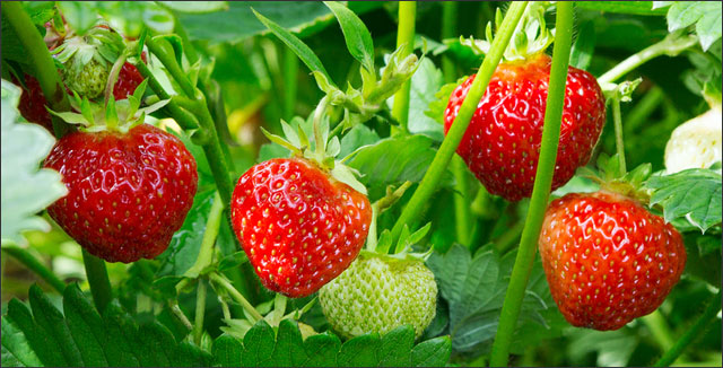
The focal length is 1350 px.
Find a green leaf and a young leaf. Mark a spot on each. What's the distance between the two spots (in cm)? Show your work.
Green leaf: at (485, 296), depth ≈ 35.9 cm
Young leaf: at (295, 45), depth ≈ 29.2 cm
Offset in the image plane ≈ 7.6 cm
Depth offset = 35.9 - 29.2 = 6.7 cm
Total distance = sqrt(offset in the image plane^2 + depth offset^2) = sqrt(7.6^2 + 6.7^2) = 10.1 cm
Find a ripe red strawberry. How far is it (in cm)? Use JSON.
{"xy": [523, 123], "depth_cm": 31.8}
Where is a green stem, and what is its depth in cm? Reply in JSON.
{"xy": [646, 55], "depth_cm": 33.9}
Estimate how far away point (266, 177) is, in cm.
29.1
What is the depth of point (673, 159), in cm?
34.7
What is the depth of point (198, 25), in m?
0.45
